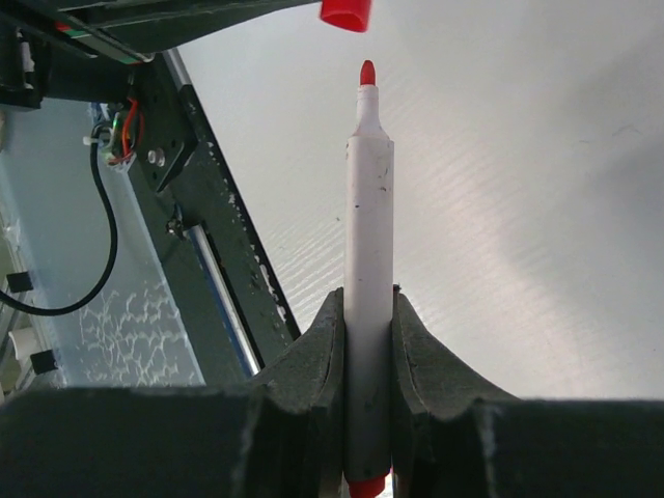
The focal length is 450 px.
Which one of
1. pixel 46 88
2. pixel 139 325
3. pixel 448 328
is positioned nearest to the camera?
pixel 448 328

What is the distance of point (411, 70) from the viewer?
7.65 inches

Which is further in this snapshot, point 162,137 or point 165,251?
point 165,251

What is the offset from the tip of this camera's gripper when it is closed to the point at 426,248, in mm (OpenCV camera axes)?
(30, -17, 52)

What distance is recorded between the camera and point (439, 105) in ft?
0.613

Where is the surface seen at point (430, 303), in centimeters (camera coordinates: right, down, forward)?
(4.6, 2.5, 20.3)

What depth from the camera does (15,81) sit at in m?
0.290

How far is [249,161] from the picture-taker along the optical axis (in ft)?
0.935

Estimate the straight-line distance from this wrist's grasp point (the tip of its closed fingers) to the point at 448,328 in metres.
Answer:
0.066

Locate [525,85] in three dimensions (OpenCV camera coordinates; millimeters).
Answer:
(72, -61, 160)

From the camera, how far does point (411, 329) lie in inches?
4.12

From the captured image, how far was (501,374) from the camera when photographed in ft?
0.598

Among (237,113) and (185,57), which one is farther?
(185,57)

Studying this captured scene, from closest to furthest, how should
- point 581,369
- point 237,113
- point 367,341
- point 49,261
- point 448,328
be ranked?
point 367,341 → point 581,369 → point 448,328 → point 237,113 → point 49,261

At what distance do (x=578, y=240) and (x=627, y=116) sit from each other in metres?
0.044

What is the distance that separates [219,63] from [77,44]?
0.536 feet

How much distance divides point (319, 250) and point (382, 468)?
0.527ft

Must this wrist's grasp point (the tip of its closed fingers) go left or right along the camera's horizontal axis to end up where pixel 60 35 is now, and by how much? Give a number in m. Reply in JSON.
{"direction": "left", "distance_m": 0.090}

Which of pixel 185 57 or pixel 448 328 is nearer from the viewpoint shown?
pixel 448 328

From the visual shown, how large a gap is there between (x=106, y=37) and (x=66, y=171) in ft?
1.435

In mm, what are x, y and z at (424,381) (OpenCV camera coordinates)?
(16, 23, 77)

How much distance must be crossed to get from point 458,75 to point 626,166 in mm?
75

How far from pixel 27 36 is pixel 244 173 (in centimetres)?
16.2

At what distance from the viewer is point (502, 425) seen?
0.032m

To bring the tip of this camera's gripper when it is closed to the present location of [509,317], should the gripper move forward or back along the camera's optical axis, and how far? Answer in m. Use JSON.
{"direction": "forward", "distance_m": 0.028}

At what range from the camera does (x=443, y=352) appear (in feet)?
0.301

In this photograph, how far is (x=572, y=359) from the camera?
0.161m
